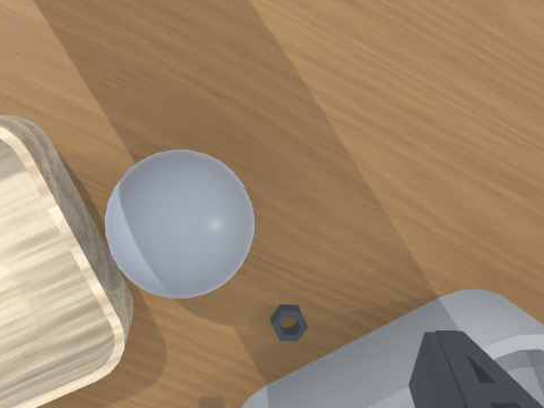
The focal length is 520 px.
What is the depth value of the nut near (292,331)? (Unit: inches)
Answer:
~8.4 in
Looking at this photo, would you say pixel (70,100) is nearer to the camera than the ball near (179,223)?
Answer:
no
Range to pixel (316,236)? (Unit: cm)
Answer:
~20.9 cm
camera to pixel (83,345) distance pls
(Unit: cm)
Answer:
~20.2 cm
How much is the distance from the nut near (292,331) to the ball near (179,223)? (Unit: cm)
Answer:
~8.6 cm
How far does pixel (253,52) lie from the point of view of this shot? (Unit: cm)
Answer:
~18.9 cm
